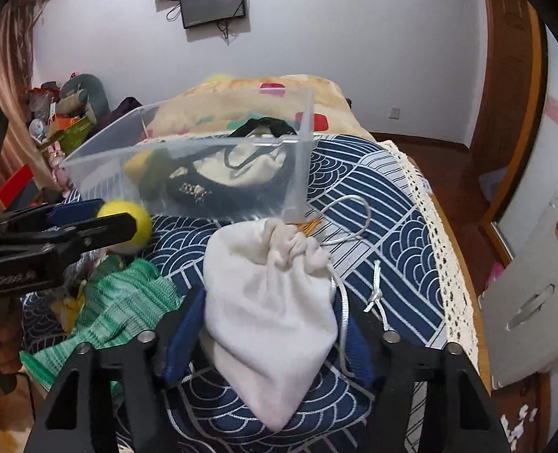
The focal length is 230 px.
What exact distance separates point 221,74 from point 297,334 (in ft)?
5.318

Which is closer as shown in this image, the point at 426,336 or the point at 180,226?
the point at 426,336

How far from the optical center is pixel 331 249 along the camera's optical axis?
0.157 m

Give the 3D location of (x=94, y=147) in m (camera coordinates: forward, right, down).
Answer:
(0.201, -0.220, -0.099)

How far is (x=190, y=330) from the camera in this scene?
0.267 ft

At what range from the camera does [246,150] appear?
0.130 m

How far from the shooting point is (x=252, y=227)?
0.438 ft

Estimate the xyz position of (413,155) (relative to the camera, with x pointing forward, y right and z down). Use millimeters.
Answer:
(1524, 1048, -558)

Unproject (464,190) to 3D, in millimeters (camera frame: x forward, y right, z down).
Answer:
(1236, 1311, -267)

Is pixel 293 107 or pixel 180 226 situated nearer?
pixel 180 226

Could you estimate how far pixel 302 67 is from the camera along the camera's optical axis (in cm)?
125.8

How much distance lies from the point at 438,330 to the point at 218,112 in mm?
324

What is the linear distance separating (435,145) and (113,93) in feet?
8.821

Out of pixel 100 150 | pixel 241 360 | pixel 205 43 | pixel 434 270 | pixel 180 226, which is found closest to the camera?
pixel 241 360

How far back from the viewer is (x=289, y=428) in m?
0.079

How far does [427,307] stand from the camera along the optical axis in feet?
0.394

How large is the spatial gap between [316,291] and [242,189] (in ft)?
0.277

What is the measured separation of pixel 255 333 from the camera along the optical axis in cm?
9.5

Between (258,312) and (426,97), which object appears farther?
(426,97)

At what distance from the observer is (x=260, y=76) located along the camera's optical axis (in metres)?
1.298

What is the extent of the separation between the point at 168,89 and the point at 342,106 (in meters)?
1.280

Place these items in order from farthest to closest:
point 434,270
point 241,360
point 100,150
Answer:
point 100,150 > point 434,270 > point 241,360
